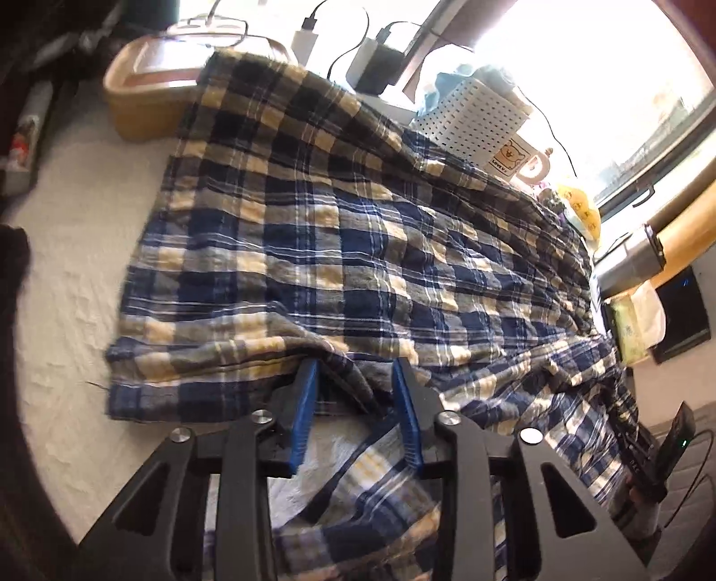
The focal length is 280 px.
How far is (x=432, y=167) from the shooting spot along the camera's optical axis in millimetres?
218

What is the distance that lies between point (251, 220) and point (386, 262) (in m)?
0.089

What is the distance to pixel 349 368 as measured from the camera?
13.3cm

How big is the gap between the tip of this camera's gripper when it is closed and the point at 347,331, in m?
0.024

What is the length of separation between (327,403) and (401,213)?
14.0 cm

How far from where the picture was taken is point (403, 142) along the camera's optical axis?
20.3 centimetres

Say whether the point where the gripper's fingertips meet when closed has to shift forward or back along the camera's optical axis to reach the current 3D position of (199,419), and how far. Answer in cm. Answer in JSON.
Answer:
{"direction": "back", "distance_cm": 2.6}

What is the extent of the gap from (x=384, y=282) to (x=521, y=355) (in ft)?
0.428

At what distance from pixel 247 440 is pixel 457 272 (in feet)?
0.603

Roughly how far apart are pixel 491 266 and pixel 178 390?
246 mm

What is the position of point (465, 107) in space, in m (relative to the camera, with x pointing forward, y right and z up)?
(0.230, 0.119, 0.204)

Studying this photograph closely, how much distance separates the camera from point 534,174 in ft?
1.167

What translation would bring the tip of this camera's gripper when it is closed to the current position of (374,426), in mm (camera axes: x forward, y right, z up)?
(6, 11, -36)

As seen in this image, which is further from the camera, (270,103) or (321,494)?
(270,103)

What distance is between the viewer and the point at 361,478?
105 millimetres

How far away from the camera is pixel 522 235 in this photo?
10.20 inches

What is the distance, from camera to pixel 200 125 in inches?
5.60

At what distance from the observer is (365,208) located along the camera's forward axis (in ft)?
0.607

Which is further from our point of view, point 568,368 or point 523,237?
point 523,237

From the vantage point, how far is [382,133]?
0.186 metres

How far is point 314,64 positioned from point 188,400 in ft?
1.133

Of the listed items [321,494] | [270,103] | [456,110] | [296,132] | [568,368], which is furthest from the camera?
[456,110]

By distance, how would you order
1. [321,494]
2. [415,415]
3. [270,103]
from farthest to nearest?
[270,103]
[321,494]
[415,415]

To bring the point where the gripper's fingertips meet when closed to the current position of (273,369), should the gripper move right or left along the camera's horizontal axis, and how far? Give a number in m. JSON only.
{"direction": "left", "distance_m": 0.038}

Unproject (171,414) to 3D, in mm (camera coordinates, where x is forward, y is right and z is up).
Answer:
(98, -86, -55)

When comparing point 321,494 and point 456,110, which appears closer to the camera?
point 321,494

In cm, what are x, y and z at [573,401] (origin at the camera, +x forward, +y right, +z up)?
(18.6, 20.8, -10.0)
